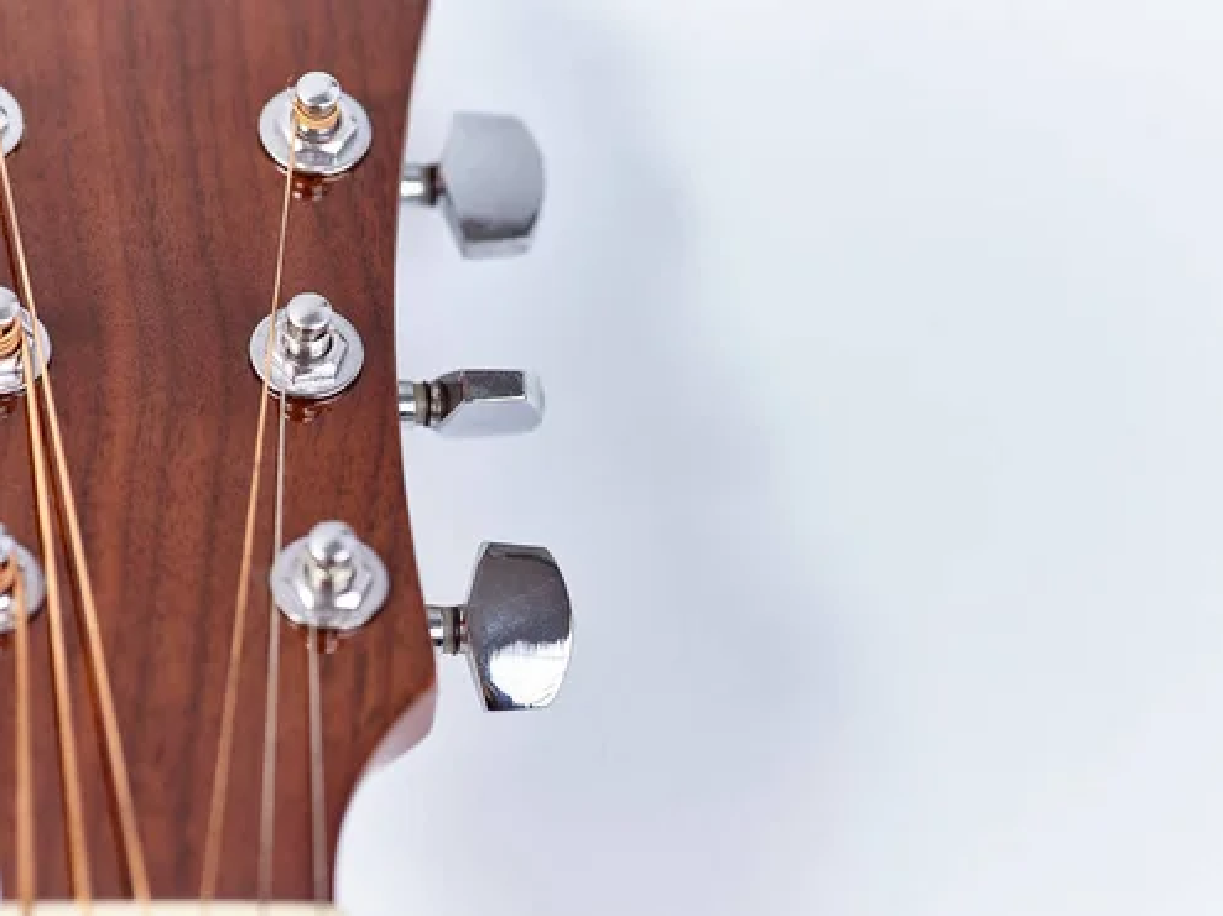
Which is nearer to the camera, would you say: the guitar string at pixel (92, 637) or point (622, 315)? the guitar string at pixel (92, 637)
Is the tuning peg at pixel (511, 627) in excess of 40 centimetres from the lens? yep
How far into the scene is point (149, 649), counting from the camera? roughly 51.5 centimetres
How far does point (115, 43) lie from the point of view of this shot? roughly 56.0 centimetres
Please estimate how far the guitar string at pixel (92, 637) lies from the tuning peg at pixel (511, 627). roughly 5.8 centimetres
